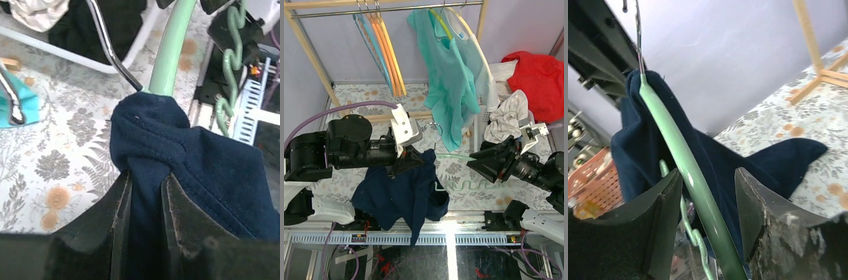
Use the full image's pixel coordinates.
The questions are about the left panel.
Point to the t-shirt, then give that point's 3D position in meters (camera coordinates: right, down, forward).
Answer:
(214, 171), at (0.034, 0.015, 0.147)

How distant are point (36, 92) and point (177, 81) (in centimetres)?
27.8

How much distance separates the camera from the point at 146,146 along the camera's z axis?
12.4 cm

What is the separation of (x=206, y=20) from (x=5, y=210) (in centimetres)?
54.3

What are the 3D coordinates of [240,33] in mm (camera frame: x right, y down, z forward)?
(161, -170, 502)

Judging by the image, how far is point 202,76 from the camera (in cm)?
63.1

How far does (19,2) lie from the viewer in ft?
2.007

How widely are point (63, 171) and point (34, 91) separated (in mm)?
172

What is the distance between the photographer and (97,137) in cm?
60.5

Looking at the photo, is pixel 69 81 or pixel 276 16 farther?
pixel 69 81

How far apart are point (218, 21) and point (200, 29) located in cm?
15.6

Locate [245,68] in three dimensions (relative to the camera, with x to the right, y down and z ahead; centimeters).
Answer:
(21.4, -14.4, 63.8)

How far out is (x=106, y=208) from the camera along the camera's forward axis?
0.099m

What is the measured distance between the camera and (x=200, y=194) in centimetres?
14.1

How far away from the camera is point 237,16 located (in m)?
0.491

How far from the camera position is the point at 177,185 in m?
0.120

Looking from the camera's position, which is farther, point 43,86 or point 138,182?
point 43,86

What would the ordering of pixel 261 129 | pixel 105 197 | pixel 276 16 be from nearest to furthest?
pixel 105 197, pixel 276 16, pixel 261 129
